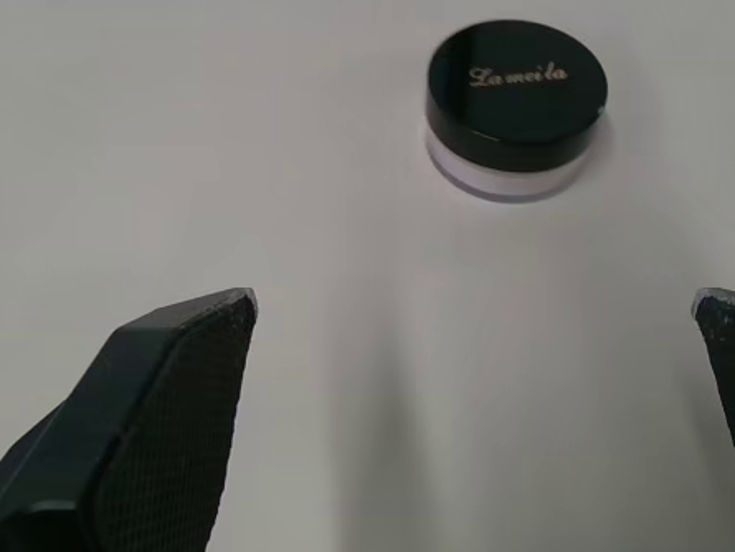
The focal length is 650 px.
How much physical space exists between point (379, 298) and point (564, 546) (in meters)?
0.075

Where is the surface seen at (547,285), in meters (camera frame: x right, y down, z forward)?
(0.048, 0.002, 0.173)

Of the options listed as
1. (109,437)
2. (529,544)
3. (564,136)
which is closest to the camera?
(109,437)

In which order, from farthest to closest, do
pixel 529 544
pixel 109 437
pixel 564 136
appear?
pixel 564 136, pixel 529 544, pixel 109 437

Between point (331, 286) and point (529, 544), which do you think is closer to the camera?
point (529, 544)

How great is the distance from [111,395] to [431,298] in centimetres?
11.6

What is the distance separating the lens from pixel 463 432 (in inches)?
6.07

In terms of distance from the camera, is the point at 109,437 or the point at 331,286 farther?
the point at 331,286

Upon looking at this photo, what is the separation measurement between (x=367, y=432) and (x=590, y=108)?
10.7 cm

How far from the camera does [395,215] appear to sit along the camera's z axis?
18.9 centimetres

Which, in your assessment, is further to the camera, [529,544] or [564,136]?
[564,136]

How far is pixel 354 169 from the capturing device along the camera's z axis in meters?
0.198

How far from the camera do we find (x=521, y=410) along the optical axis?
0.155 meters

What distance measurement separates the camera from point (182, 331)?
0.076m

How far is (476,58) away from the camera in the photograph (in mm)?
188

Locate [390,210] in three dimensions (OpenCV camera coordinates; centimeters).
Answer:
(0.7, -1.9, 19.0)

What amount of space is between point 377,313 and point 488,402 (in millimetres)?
37

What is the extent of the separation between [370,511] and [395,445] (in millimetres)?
16

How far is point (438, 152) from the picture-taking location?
0.192 m

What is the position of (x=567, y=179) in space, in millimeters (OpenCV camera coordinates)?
(59, -29, 190)

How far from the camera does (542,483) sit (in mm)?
144

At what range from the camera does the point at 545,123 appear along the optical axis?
0.176 m

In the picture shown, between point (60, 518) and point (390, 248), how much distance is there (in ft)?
0.437
